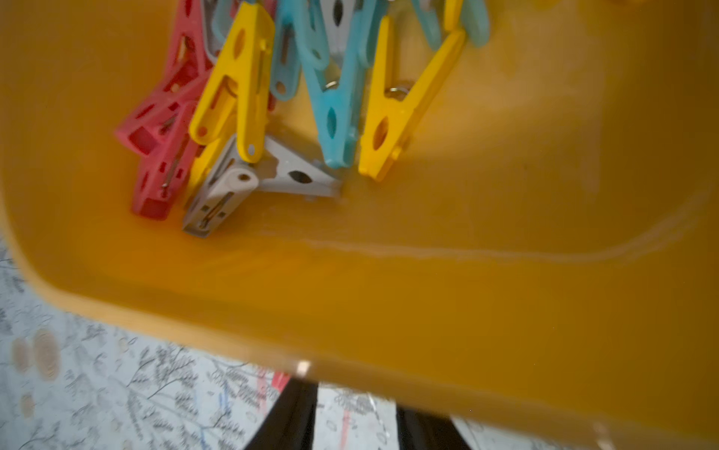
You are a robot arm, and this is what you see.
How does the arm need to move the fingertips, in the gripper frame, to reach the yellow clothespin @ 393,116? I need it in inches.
0.5 in to the right, then 3.1 in up, then 1.5 in forward
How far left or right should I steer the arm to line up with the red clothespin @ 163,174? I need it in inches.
3.6 in to the left
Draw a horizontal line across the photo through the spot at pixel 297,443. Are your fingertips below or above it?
above
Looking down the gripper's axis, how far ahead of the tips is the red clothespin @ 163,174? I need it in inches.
2.0 in
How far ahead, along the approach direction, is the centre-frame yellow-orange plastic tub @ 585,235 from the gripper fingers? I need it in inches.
0.5 in
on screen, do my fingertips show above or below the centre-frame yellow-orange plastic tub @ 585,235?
below
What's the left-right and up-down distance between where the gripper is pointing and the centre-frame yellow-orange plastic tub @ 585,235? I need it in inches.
3.1 in to the right, then 1.8 in up
